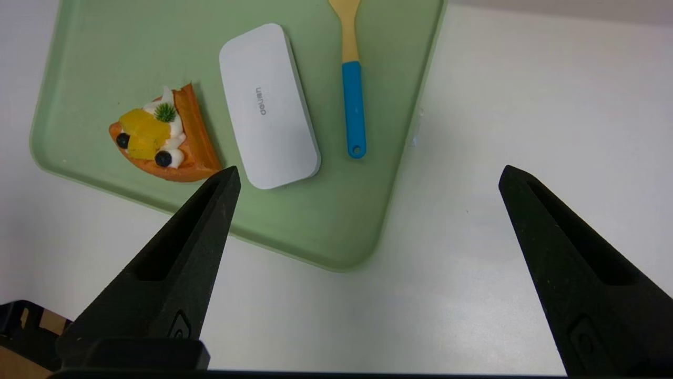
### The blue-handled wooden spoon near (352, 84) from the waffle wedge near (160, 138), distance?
158 mm

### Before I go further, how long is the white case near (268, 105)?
130 mm

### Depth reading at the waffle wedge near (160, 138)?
270 mm

